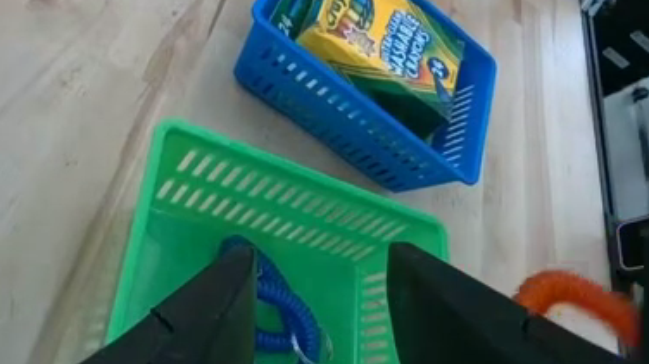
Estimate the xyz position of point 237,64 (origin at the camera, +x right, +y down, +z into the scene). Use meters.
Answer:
(-0.047, -0.063, 0.296)

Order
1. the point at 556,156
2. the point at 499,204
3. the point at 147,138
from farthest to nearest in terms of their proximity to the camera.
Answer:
the point at 556,156 → the point at 499,204 → the point at 147,138

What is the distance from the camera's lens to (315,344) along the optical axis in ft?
0.826

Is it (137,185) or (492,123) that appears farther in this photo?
(492,123)

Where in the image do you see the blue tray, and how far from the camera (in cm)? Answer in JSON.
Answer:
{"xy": [366, 150], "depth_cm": 31.5}

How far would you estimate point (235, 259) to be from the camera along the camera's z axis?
95 millimetres

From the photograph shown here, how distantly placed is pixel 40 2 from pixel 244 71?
106 mm

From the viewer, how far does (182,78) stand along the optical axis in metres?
0.288

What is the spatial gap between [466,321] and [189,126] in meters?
0.157

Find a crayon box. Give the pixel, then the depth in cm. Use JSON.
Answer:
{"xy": [384, 23], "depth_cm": 31.9}

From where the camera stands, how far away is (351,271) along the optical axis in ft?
0.987

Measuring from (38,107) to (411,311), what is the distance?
0.207 meters

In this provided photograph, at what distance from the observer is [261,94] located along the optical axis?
1.011 feet

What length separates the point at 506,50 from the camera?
49.8 centimetres

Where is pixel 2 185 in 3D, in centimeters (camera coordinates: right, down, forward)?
(-13.1, 0.1, 21.7)

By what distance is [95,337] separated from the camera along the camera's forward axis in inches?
8.54

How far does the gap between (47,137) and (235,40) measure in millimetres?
126

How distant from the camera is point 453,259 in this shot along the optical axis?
356 millimetres

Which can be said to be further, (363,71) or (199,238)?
(363,71)
